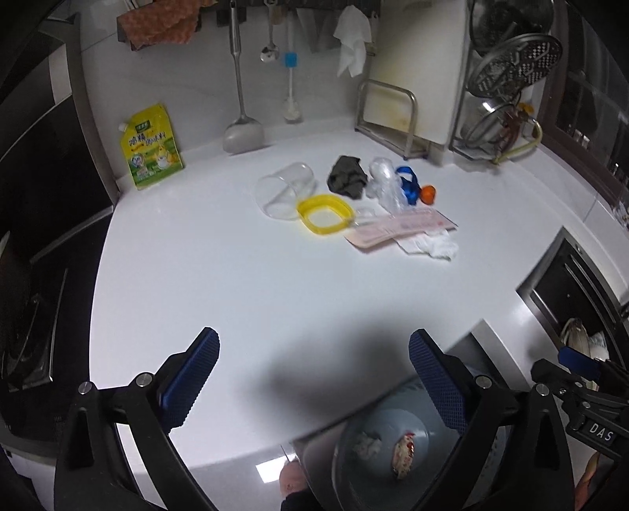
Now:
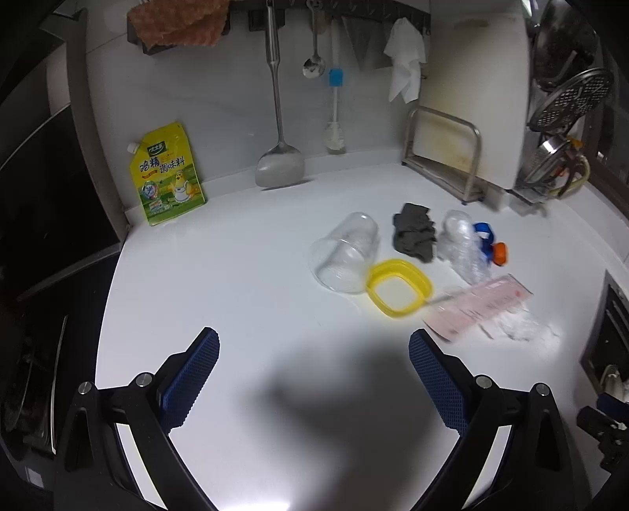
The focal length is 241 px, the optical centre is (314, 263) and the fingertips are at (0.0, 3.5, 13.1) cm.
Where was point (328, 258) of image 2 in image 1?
[274, 198]
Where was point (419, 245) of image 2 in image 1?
[348, 185]
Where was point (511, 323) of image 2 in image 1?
[429, 243]
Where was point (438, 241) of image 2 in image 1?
[368, 184]
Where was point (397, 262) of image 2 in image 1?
[327, 197]
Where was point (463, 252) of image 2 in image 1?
[386, 189]
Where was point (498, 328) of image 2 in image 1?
[414, 245]
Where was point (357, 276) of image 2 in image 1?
[294, 208]
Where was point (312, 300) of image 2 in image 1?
[258, 226]
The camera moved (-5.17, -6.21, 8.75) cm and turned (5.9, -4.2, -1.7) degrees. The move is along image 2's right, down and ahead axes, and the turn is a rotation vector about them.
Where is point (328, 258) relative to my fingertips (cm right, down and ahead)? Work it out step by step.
Same point in image 1: (274, 198)
Lens distortion: too large to triangulate
Estimated depth ≈ 29.1 cm
Right of the camera = (x - centre x) · depth / focal length = (328 - 314) · 29.1 / 241 = 1.7 cm
Down from the camera = (y - centre y) · depth / focal length = (258 - 263) · 29.1 / 241 = -0.6 cm
Offset = (right, down, depth) - fingertips = (1.7, -0.6, 29.1) - (0.0, 3.5, 13.1) = (1.7, -4.1, 16.0) cm
Between the fingers? no
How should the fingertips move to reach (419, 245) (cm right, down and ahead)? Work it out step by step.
Same point in image 1: (348, 185)
Lens distortion: too large to triangulate
Estimated depth ≈ 30.0 cm
Right of the camera ≈ 14.0 cm
Down from the camera ≈ -2.3 cm
Offset = (right, down, depth) - fingertips = (14.0, -2.3, 30.0) - (0.0, 3.5, 13.1) = (14.0, -5.8, 16.9) cm
Between the fingers? no
